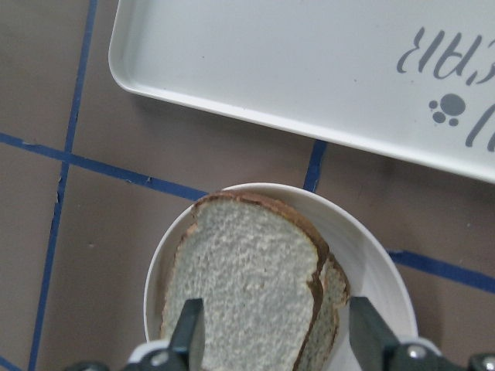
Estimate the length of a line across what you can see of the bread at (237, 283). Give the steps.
Physical size ≈ 11.5 cm
Opposite edges: (173, 267), (337, 309)
Size in the image = √((337 - 173)² + (309 - 267)²) = 169 px
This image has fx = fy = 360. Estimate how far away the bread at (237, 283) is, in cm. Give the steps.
Distance from the camera = focal length · physical size / size in the image = 360 · 11.5 / 169 = 24.5 cm
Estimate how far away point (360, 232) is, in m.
0.220
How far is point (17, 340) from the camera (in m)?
0.385
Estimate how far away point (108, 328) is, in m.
0.335
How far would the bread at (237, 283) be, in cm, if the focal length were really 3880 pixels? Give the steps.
Distance from the camera = focal length · physical size / size in the image = 3880 · 11.5 / 169 = 264.0 cm
